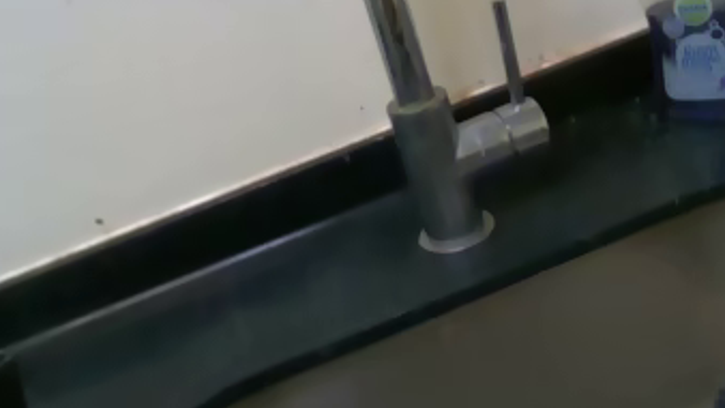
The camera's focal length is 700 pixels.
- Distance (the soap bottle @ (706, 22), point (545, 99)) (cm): 12.6
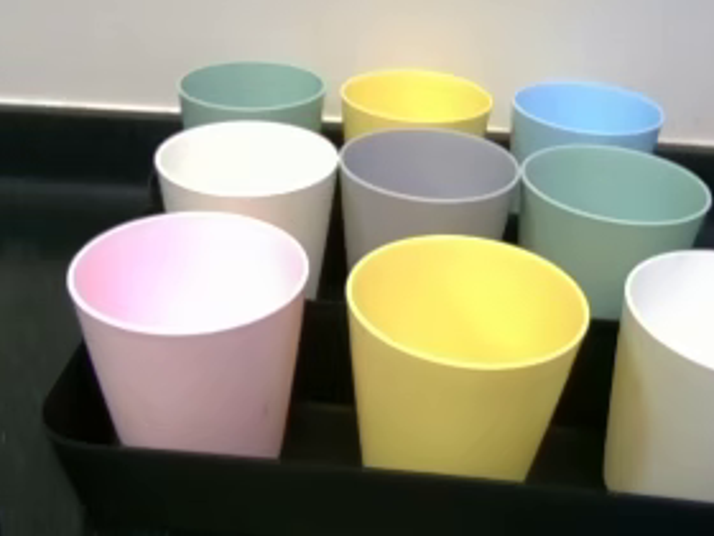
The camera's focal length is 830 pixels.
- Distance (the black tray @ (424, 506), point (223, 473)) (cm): 6.6
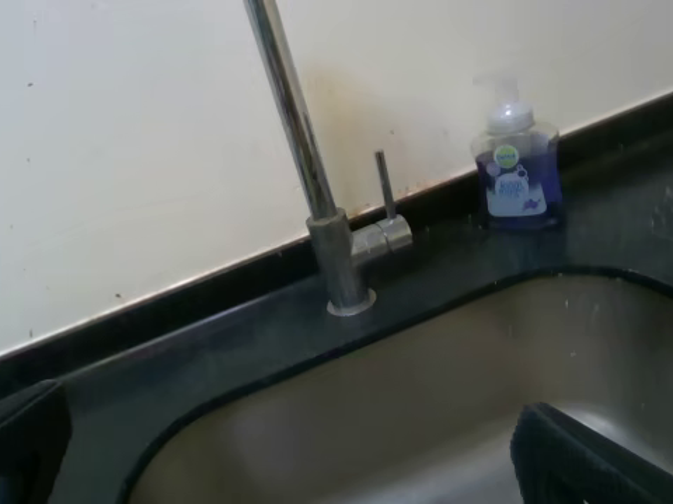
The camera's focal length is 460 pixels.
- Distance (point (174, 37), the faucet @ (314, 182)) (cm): 19.8
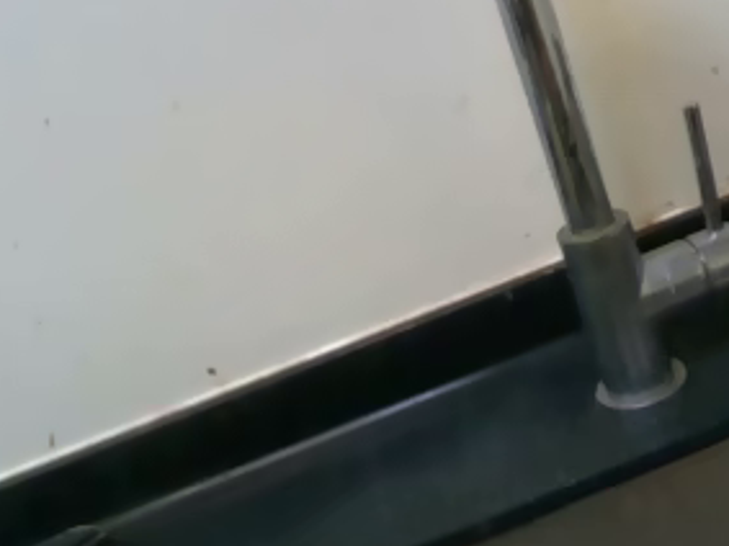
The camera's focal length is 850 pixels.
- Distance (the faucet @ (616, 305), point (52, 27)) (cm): 32.1
